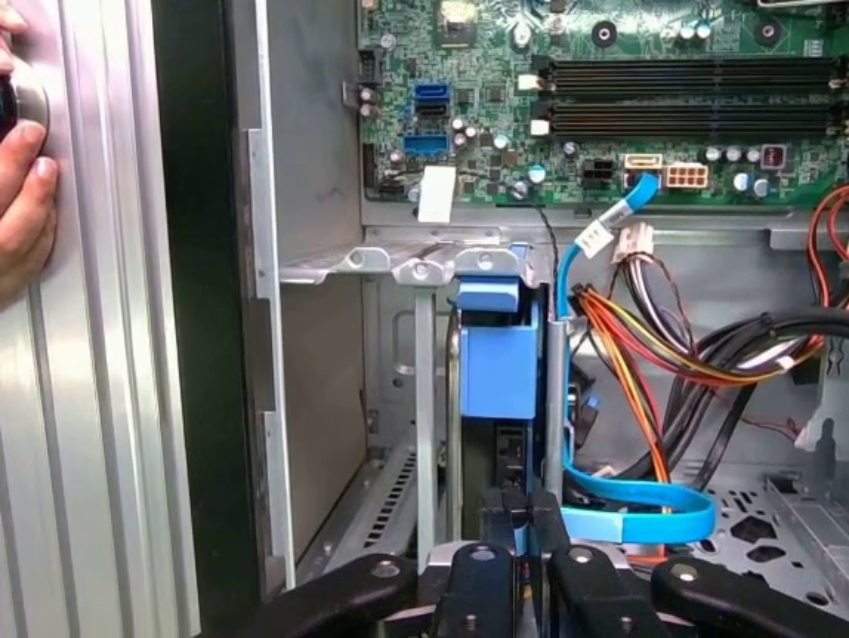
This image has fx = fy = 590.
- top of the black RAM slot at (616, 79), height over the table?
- 21 mm
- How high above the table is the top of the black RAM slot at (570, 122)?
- 20 mm
